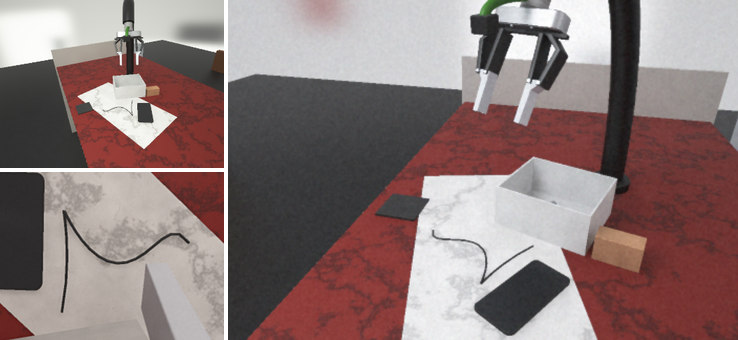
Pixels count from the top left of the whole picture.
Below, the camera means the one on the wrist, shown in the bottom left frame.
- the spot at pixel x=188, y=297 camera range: 40.2 centimeters.
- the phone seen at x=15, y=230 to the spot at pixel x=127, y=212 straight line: 15.4 centimeters.
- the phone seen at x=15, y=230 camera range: 36.2 centimeters.
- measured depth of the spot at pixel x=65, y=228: 37.3 centimeters.
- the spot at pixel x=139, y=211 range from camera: 38.5 centimeters.
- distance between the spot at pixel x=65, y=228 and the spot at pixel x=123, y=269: 9.7 centimeters.
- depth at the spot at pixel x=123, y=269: 39.0 centimeters.
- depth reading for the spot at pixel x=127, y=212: 38.4 centimeters.
